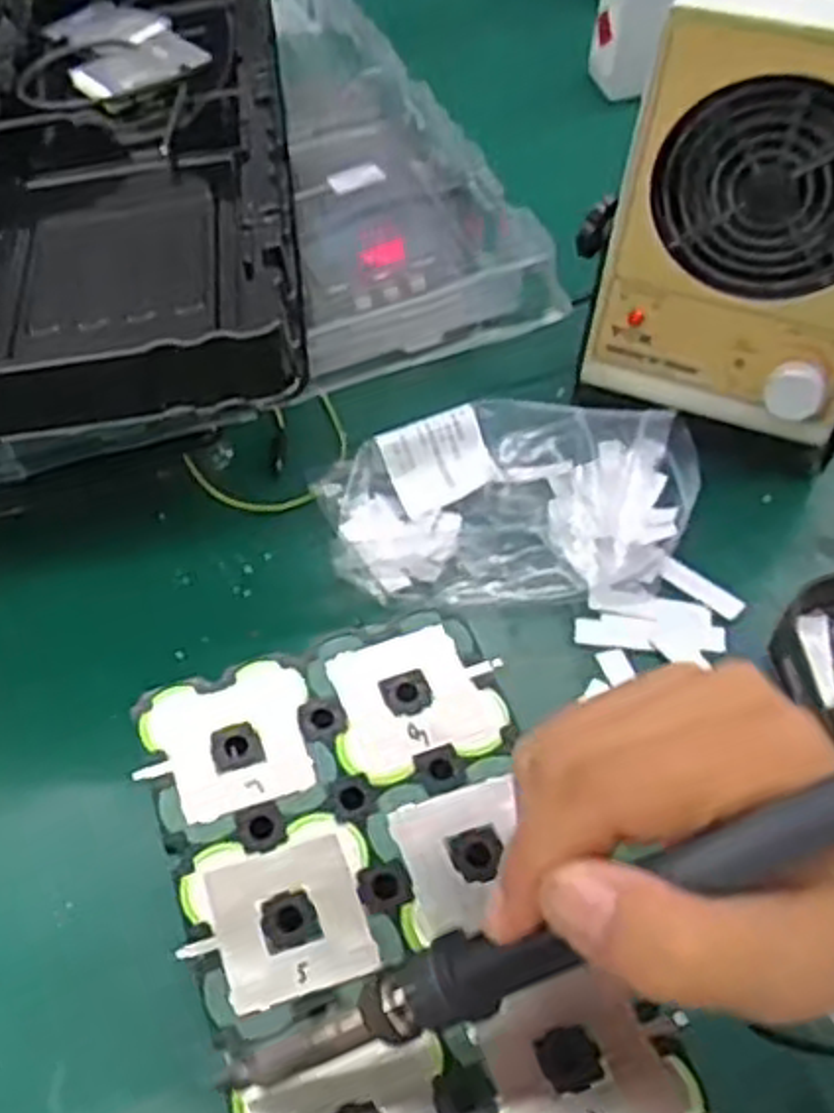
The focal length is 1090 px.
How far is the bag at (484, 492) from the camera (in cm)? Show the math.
Endpoints: (318, 502), (699, 478)
True size ≈ 21.9 cm
Size in the image = sqrt((699 - 318)^2 + (502 - 478)^2) = 382 px
Depth = focal length * true size / size in the image = 1090 * 21.9 / 382 = 62.5 cm
